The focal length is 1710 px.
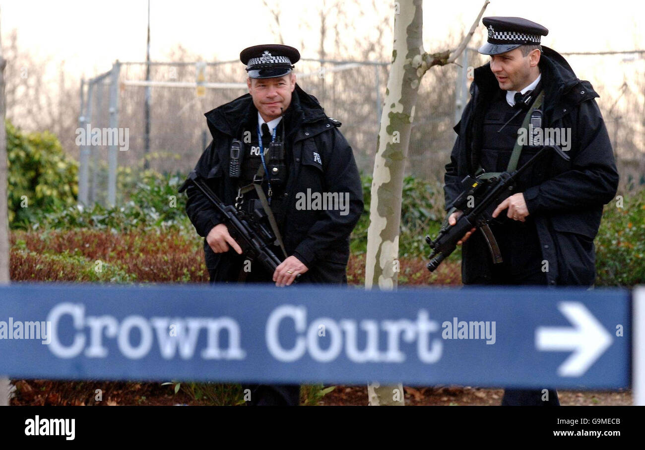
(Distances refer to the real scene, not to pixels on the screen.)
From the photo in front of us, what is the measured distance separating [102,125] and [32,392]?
15500 mm

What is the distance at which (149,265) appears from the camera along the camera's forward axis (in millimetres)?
13469

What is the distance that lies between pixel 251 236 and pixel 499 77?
1.40 m

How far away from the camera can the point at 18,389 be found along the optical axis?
9.27 m

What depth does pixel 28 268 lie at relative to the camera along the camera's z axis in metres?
11.4

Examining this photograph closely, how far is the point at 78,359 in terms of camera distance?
178 inches

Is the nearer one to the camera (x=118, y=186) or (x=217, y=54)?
(x=118, y=186)

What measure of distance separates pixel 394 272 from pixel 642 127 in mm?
11222

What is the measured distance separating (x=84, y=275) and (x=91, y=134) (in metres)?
8.34

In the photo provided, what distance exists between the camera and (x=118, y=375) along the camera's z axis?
4461mm

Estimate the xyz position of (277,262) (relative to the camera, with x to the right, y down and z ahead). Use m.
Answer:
(-0.22, 0.18, 8.19)

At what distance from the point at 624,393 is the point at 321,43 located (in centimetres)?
2034

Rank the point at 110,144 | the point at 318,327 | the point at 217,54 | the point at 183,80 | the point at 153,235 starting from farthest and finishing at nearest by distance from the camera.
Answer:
the point at 217,54 → the point at 183,80 → the point at 110,144 → the point at 153,235 → the point at 318,327

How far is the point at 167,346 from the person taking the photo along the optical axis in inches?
175

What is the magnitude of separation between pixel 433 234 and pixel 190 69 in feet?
28.6

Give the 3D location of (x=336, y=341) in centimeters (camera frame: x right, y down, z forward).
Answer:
(4, 30, 437)

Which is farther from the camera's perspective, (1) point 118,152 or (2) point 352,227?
(1) point 118,152

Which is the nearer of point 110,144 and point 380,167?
point 380,167

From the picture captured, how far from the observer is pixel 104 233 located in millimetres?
18141

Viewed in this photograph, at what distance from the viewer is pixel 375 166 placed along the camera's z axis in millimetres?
8867

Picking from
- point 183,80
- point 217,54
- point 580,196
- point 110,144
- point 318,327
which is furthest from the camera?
point 217,54

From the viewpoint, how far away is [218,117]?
335 inches

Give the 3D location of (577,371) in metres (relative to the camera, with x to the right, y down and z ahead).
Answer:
(0.64, 0.37, 4.30)
